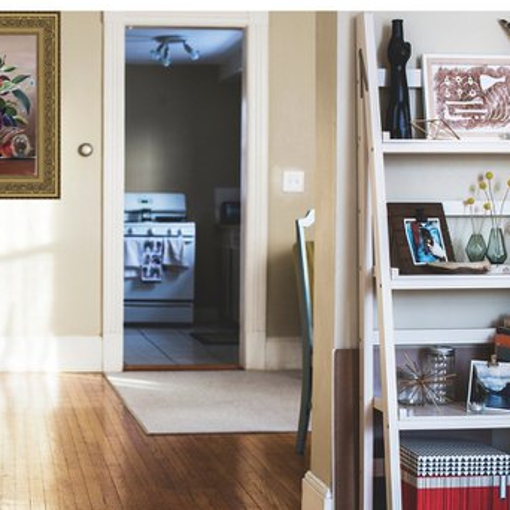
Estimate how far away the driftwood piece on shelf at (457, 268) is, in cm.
309.8
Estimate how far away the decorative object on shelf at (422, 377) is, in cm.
319.1
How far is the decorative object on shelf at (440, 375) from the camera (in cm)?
319.9
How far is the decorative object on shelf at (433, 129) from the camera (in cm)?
313.3
